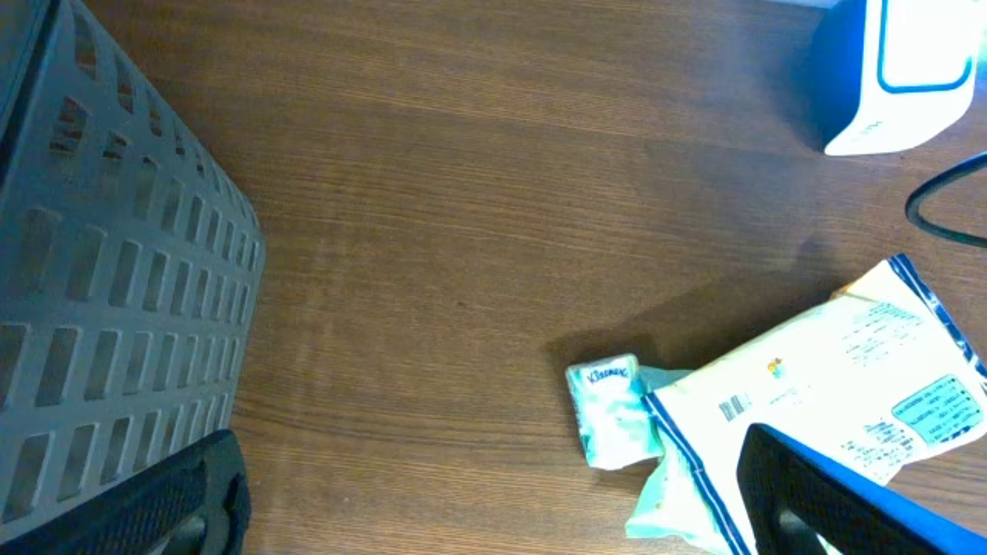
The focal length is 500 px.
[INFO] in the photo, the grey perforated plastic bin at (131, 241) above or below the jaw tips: above
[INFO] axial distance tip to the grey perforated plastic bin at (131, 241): 0.121 m
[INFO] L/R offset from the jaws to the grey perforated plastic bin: left 0.151 m
